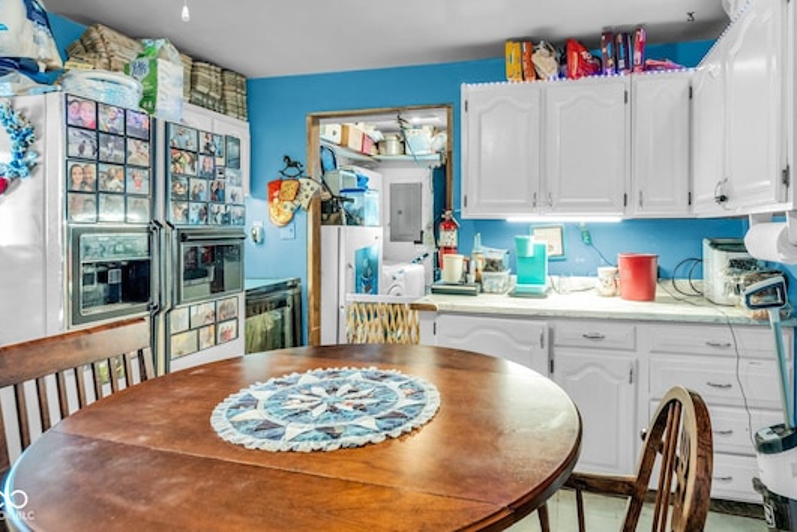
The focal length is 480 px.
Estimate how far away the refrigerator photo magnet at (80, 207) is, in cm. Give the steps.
Opposite edges: (66, 207), (96, 207)
Real size ≈ 12.5 cm
Apparent size = 96 - 66 = 30 px
Depth = focal length × real size / apparent size = 480 × 12.5 / 30 = 200.0 cm
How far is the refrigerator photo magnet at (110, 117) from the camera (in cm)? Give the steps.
Opposite edges: (111, 105), (111, 133)
Real size ≈ 12.3 cm
Apparent size = 133 - 105 = 28 px
Depth = focal length × real size / apparent size = 480 × 12.3 / 28 = 210.9 cm
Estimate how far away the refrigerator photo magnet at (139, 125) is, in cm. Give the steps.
Opposite edges: (138, 111), (138, 138)
Real size ≈ 12.8 cm
Apparent size = 138 - 111 = 27 px
Depth = focal length × real size / apparent size = 480 × 12.8 / 27 = 227.6 cm
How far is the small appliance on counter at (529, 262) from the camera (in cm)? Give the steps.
Opposite edges: (531, 235), (529, 296)
Real size ≈ 36.7 cm
Apparent size = √((531 - 529)² + (296 - 235)²) = 61 px
Depth = focal length × real size / apparent size = 480 × 36.7 / 61 = 288.8 cm
